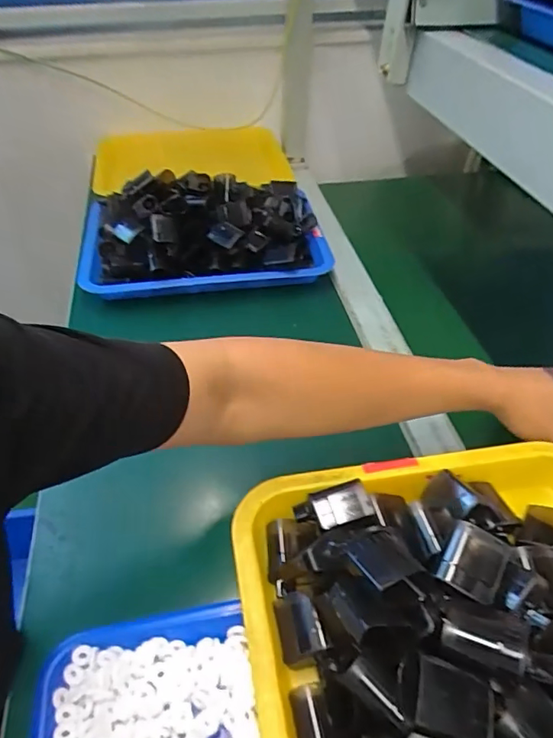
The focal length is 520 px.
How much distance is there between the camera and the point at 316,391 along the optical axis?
39.3cm

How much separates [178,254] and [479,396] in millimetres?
420

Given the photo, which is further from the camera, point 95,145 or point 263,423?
point 95,145

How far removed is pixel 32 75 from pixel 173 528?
2.756 feet

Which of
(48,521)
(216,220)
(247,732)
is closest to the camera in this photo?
(247,732)

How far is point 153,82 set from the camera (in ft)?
3.114

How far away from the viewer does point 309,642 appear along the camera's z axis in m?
0.328

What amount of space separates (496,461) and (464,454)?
0.027 metres

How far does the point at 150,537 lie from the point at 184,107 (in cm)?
84.1

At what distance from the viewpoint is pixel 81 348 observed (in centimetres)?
30.3

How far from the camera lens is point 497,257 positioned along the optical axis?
125.5cm

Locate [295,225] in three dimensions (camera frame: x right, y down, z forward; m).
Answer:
(0.026, -0.202, 0.736)

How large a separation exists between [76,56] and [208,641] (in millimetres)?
926

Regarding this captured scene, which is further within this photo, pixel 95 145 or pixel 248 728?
pixel 95 145

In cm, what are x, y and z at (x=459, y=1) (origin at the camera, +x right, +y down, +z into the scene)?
(18.1, -36.4, 51.7)

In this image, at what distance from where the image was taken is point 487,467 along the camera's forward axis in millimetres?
430

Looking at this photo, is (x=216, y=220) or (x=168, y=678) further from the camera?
(x=216, y=220)

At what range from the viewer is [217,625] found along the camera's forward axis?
0.368m

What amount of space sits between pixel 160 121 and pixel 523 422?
88.3 cm

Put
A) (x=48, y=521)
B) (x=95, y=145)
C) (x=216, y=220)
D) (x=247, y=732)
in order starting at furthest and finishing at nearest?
1. (x=95, y=145)
2. (x=216, y=220)
3. (x=48, y=521)
4. (x=247, y=732)

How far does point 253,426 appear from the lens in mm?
380

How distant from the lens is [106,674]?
34.7cm

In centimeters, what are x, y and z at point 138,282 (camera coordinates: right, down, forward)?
(-17.3, -10.9, 65.7)
